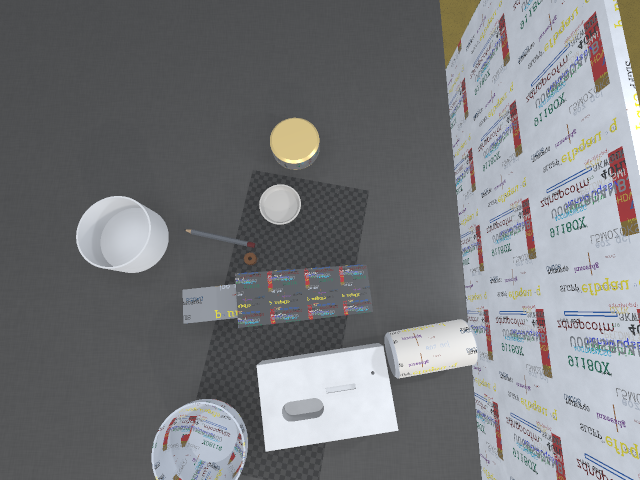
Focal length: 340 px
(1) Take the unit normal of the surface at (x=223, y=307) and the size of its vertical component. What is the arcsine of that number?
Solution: 90°
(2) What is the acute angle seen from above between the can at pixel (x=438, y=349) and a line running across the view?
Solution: 10°
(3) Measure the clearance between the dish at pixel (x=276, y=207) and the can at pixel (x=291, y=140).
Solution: 3.3 centimetres
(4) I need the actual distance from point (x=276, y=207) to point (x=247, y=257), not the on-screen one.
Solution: 9.9 centimetres
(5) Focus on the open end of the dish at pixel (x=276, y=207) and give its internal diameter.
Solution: 6.6 centimetres
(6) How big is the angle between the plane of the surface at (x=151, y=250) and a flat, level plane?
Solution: 90°
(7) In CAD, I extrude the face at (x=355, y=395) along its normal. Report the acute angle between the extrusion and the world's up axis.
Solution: 1°
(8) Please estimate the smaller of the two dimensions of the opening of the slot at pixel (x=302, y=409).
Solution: 2.6 centimetres
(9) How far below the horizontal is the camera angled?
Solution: 78°
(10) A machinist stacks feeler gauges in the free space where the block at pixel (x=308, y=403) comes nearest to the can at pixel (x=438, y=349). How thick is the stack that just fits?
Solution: 0.8 centimetres
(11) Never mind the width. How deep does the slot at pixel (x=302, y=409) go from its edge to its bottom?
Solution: 3.1 centimetres
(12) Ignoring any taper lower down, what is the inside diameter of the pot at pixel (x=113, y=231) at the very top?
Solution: 10.9 centimetres
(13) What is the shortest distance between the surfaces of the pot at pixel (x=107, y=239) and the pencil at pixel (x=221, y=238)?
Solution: 2.9 centimetres
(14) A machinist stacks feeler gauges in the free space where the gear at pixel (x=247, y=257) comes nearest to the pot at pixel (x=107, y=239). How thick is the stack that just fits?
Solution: 13.6 centimetres
